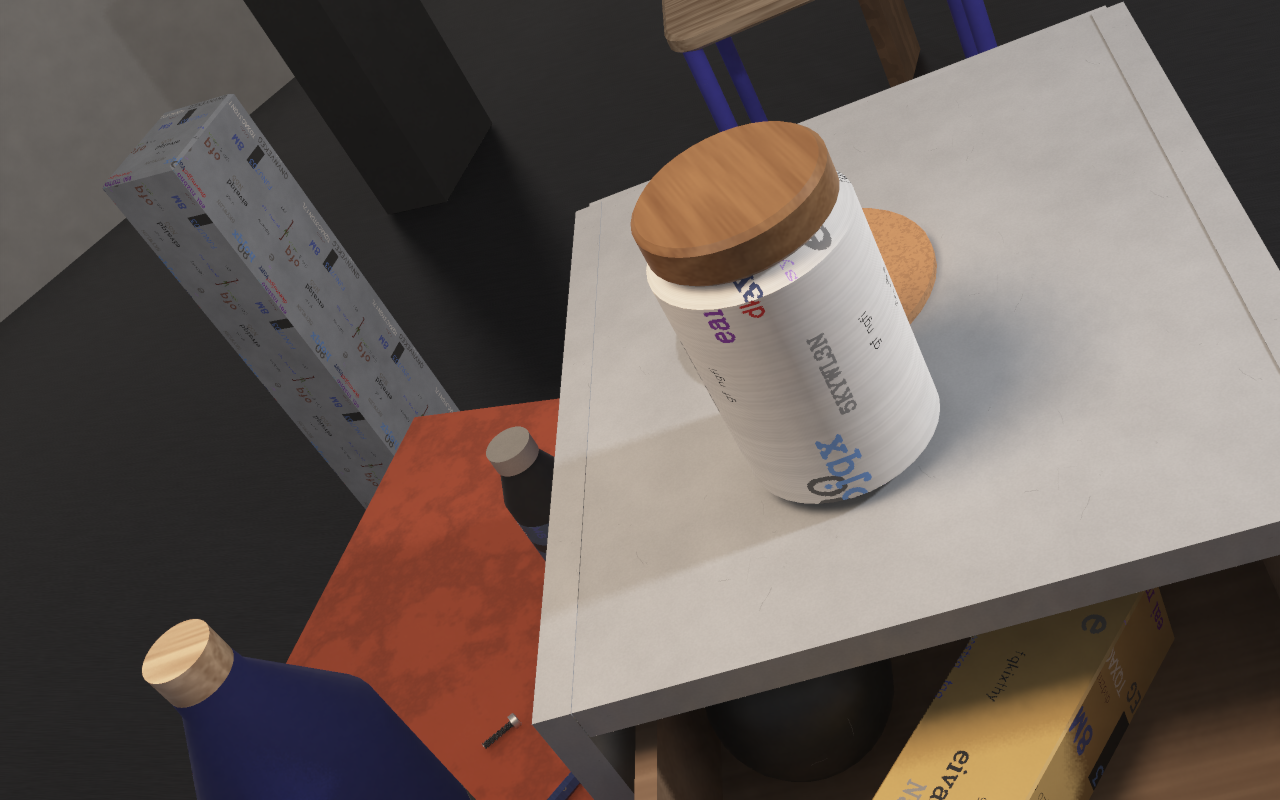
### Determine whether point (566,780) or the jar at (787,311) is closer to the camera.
jar at (787,311)

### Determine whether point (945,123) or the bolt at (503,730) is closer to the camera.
point (945,123)

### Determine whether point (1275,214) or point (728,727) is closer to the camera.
point (728,727)

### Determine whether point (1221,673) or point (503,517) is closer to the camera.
point (1221,673)

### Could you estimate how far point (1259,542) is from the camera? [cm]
39.3

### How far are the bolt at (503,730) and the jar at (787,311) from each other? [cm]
52.0

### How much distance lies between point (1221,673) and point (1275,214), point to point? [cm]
156.8

